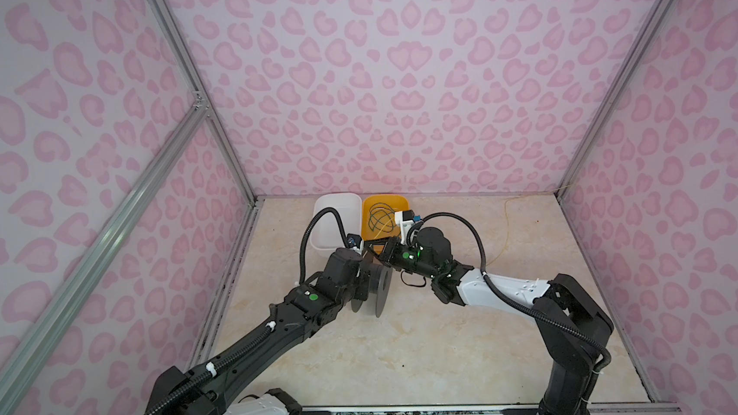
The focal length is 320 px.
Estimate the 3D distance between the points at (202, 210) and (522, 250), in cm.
101.4
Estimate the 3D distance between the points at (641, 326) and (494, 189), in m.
0.624
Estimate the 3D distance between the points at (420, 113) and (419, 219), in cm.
40.6
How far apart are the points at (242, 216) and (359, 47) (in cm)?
74.5
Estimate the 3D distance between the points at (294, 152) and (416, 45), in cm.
52.1
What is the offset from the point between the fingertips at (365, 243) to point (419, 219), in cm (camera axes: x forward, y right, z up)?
-2.7, 13.5, 5.9
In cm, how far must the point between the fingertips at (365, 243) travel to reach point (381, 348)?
29.5
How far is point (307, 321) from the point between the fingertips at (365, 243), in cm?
31.1
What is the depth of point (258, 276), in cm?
102.4
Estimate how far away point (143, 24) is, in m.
0.741
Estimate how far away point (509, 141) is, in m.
1.097
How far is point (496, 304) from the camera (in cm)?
60.4
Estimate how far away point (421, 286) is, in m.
0.778
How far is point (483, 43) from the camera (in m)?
0.868
